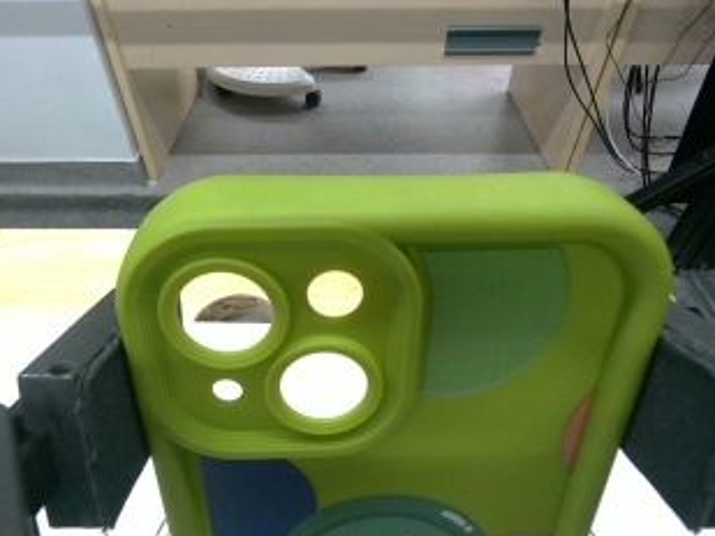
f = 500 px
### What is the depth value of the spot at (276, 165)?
1.501 metres

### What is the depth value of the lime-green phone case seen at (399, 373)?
0.072 metres

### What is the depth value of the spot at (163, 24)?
1.148 metres

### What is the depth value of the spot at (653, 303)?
0.070 metres

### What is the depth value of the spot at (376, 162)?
1.521 metres

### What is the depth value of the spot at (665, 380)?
0.075 metres

